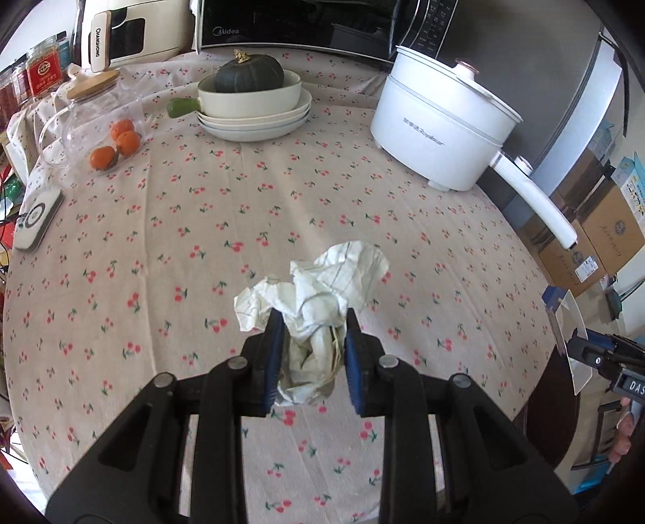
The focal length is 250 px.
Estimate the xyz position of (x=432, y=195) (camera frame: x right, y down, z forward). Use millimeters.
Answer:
(176, -85, 326)

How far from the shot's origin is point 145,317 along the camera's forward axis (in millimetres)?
161

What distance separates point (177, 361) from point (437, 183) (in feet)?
1.275

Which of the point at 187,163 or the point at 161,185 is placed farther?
the point at 187,163

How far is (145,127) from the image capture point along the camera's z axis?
0.962 feet

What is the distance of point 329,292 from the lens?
10.4cm

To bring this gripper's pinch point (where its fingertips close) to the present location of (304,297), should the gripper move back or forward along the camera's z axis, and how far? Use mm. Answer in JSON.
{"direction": "back", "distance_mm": 28}

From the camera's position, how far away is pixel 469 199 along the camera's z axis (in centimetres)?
35.6

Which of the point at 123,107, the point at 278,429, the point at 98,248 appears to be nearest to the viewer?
the point at 278,429

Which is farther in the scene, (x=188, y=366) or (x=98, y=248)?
(x=98, y=248)

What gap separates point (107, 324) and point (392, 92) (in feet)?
1.437

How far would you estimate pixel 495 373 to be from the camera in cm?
17.3

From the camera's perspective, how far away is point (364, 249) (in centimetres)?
11.2

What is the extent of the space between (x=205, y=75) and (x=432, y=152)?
0.385 meters

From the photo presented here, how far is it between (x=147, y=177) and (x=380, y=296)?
289mm

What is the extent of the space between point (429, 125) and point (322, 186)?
6.82 inches

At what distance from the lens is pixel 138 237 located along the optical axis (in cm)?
19.8

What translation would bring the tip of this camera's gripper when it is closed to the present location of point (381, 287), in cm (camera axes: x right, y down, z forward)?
(6.1, -0.5, 8.0)

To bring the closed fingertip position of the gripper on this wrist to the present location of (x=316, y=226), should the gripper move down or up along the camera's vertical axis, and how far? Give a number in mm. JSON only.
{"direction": "up", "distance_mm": 61}

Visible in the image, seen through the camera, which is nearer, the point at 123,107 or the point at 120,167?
the point at 120,167

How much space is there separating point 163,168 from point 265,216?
156 millimetres

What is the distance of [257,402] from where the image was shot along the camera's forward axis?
0.062 metres

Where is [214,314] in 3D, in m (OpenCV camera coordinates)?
(-0.076, 0.047, 0.179)

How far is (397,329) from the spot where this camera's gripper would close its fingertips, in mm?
94

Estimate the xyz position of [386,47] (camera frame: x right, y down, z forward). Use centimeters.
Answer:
(13.8, -38.2, 32.6)

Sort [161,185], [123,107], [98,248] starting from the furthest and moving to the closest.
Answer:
1. [123,107]
2. [161,185]
3. [98,248]

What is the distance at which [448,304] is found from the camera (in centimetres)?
21.4
